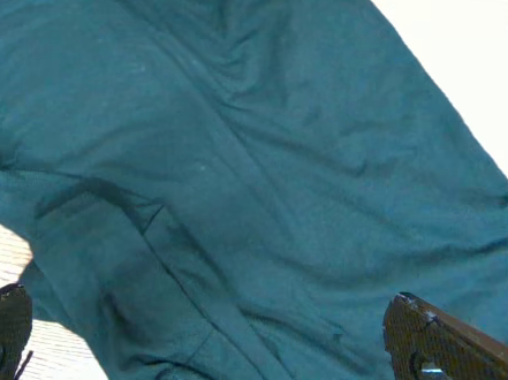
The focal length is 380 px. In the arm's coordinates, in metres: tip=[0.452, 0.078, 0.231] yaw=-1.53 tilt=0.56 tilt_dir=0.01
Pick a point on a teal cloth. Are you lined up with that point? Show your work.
Teal cloth: at (188, 116)
Spot straight below the gripper: (204, 239)
Gap right in the image ≈ -0.016 m
Gap up in the image ≈ 0.110 m
Image right, in the arm's axes = (cos(yaw), sin(yaw)) = (cos(-1.53), sin(-1.53)) = (0.041, -0.999)
Image up, in the arm's axes = (-sin(yaw), cos(yaw)) = (0.999, 0.041)
Move = gap right × image right + gap up × image up = -0.016 × (0.041, -0.999) + 0.110 × (0.999, 0.041) = (0.109, 0.020) m
New position = tip + move = (0.452, 0.078) + (0.109, 0.020) = (0.561, 0.098) m
Length of the move = √(0.109² + 0.020²) = 0.111 m
Lined up (within 0.02 m)? 0.111 ≥ 0.02, so no
